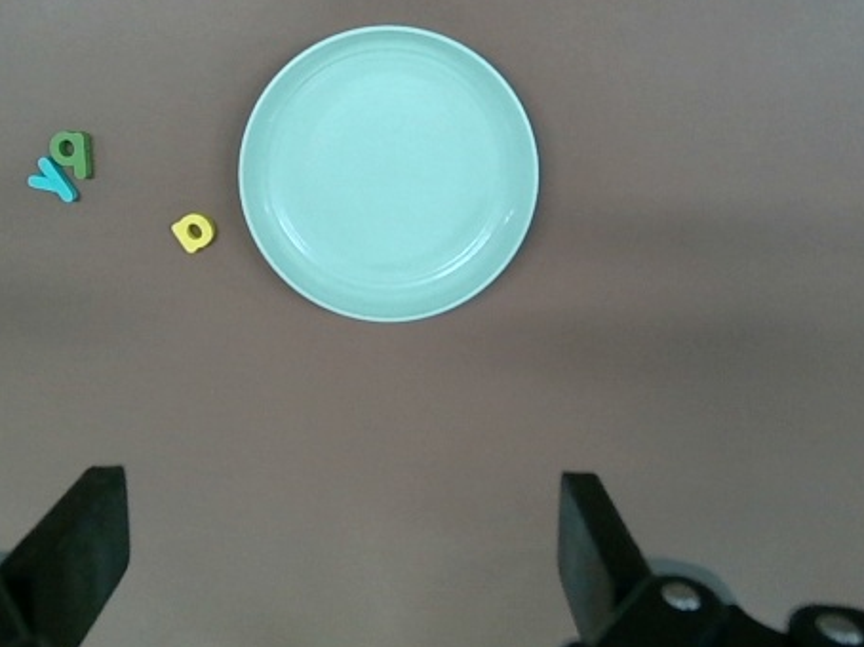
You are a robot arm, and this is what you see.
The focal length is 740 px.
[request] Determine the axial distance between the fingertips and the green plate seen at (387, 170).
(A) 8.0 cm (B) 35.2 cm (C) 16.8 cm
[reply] (B)
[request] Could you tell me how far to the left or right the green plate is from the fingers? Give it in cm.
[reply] right 0.6 cm
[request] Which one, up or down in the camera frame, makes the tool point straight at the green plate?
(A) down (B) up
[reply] (B)
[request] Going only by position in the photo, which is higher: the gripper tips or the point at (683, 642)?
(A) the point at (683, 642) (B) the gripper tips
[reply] (B)
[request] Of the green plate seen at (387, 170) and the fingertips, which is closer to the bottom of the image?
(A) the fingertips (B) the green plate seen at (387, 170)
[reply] (A)
